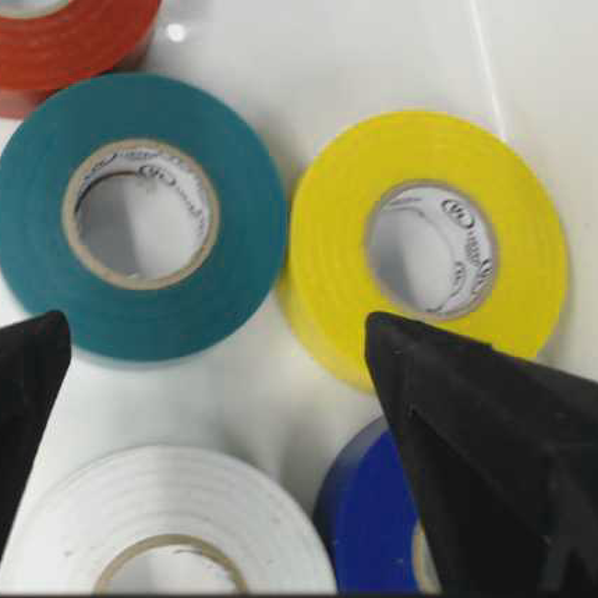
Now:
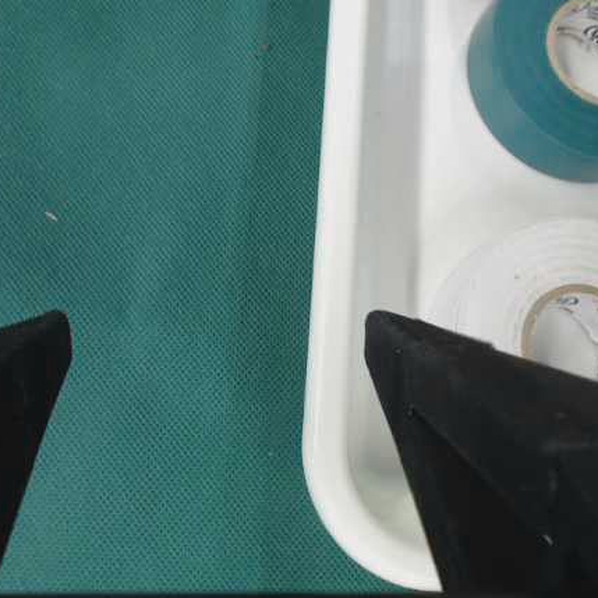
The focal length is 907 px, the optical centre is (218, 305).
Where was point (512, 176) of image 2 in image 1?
[77, 383]
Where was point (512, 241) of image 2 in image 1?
[57, 503]
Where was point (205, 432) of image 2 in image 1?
out of view
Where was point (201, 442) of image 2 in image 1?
out of view
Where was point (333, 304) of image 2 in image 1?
out of view
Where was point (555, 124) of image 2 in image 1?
[90, 331]
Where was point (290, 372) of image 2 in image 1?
out of view
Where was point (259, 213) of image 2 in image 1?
out of view
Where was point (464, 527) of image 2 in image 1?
on the gripper
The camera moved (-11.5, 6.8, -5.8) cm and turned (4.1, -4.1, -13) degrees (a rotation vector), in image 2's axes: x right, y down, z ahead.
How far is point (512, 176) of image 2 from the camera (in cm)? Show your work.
In image 1: (77, 383)
Lens distortion: small
Without the rotation = (77, 383) rotated by (-4.1, 4.1, 13) degrees = (120, 421)
Shift in x = 120 - 512 = -392 px
Pixels from centre = 120 - 218 = -98 px
Depth = (focal length * move right - pixels from centre * move ahead) / shift = (907 * (-11.5) - (-98) * (-5.8)) / (-392) = (-10430.5 - 568.4) / (-392) = -10998.9 / (-392) = 28.1 cm
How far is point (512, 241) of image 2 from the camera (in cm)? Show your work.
In image 1: (57, 503)
Lens distortion: small
Without the rotation = (57, 503) rotated by (-4.1, 4.1, 13) degrees = (73, 534)
Shift in x = 73 - 512 = -439 px
Pixels from centre = 73 - 218 = -145 px
Depth = (focal length * move right - pixels from centre * move ahead) / shift = (907 * (-11.5) - (-145) * (-5.8)) / (-439) = (-10430.5 - 841) / (-439) = -11271.5 / (-439) = 25.7 cm
